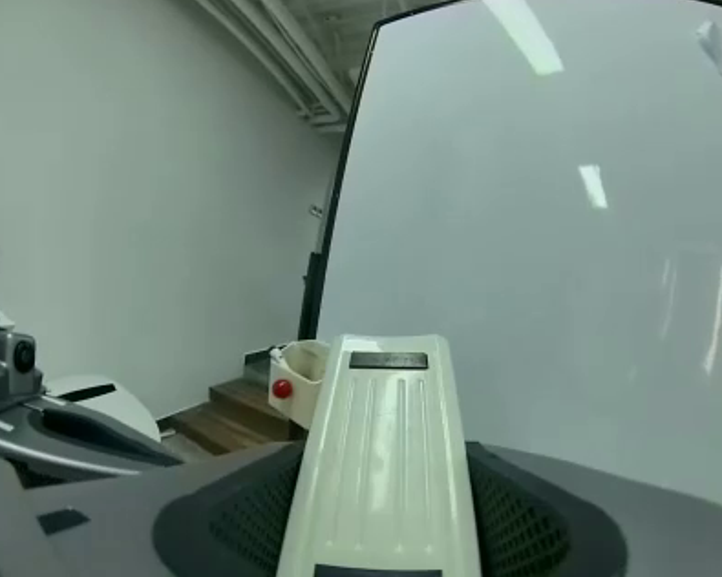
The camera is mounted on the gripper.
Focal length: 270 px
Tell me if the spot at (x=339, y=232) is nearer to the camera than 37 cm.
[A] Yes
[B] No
[B] No
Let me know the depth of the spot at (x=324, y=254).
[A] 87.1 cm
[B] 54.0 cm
[B] 54.0 cm
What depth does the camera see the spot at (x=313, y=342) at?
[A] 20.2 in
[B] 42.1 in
[A] 20.2 in
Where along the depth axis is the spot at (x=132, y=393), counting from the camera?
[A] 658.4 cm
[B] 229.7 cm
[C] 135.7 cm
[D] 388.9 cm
[C] 135.7 cm
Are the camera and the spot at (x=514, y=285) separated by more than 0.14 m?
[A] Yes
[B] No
[A] Yes
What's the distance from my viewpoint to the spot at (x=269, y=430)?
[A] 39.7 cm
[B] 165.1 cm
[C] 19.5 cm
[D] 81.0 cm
[B] 165.1 cm
